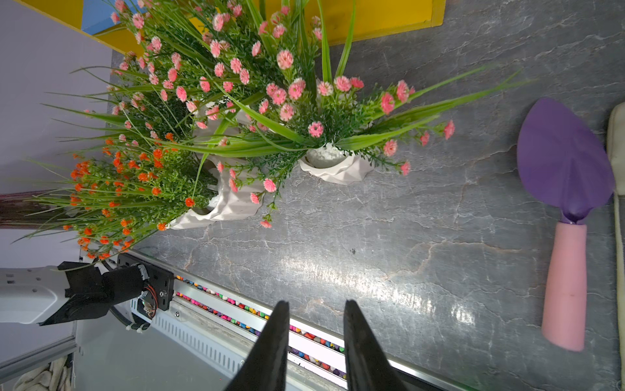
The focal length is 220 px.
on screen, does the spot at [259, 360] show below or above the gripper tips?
below

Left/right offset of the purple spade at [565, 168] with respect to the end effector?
8.4 in to the right

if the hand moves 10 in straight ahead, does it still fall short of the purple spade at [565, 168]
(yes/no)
no

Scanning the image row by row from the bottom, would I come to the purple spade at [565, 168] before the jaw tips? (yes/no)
no

